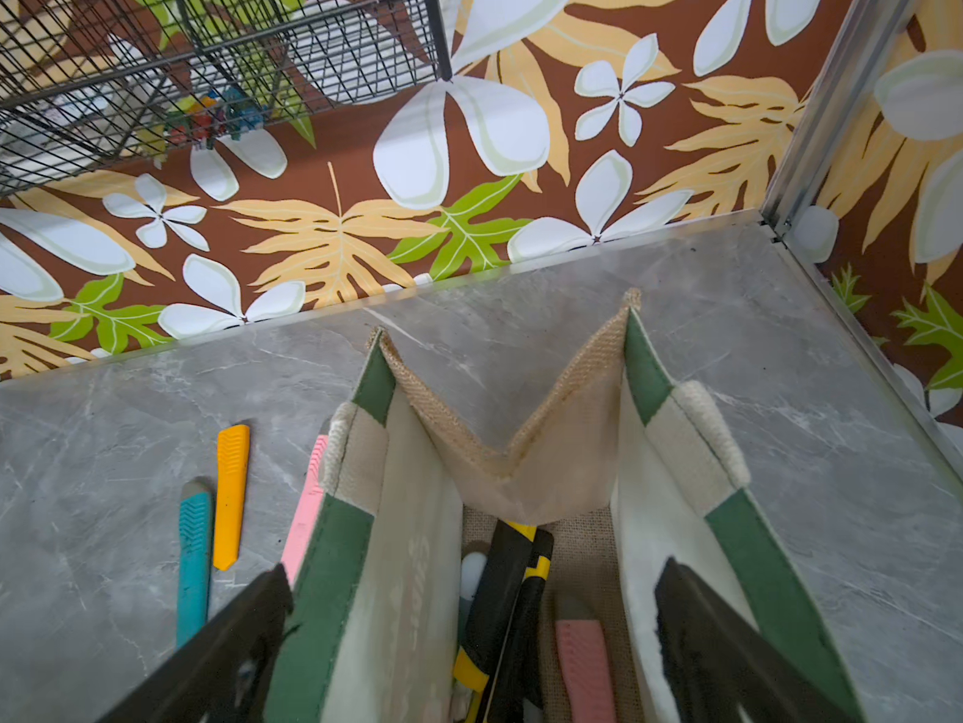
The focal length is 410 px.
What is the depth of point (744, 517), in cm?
13.6
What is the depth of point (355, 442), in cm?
17.9
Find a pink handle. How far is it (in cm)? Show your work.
Location: (581, 634)
Edges: (563, 677), (609, 670)
Apparent span = √((609 - 563)² + (677 - 670)²) = 47 px
True span ≈ 3.3 cm
Depth = focal length × true span / apparent span = 410 × 3.3 / 47 = 28.8 cm
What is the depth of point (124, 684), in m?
0.36
